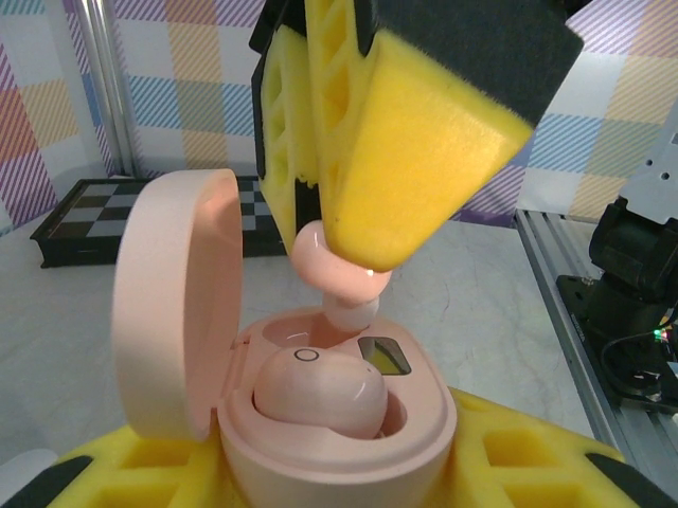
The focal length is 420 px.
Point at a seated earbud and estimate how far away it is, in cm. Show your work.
Position in the image: (328, 388)
Opposite edges: (258, 374), (386, 404)
Size in the image = √((386 - 258)² + (404 - 374)²) = 131 px
True size ≈ 2.0 cm
Depth = focal length · true size / size in the image = 420 · 2.0 / 131 = 6.4 cm
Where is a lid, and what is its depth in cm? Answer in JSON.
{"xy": [177, 288], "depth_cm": 4.5}
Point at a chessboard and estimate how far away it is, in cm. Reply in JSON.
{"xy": [81, 233], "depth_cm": 49.2}
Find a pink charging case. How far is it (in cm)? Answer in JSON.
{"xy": [186, 369], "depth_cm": 5.0}
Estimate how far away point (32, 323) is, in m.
0.416
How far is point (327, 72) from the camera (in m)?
0.078
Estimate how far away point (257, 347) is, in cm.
7.9
